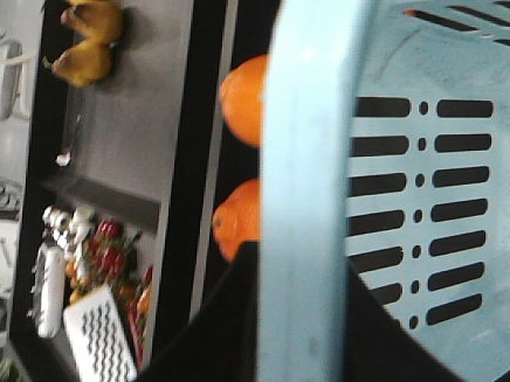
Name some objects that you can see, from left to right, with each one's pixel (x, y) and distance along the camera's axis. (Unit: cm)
1. yellow pear: [87, 62]; 104.7 cm
2. yellow pear: [102, 21]; 101.4 cm
3. red apple: [109, 228]; 99.7 cm
4. red apple: [111, 262]; 94.5 cm
5. orange fruit: [125, 292]; 89.8 cm
6. orange fruit: [235, 222]; 55.1 cm
7. orange fruit: [240, 94]; 55.7 cm

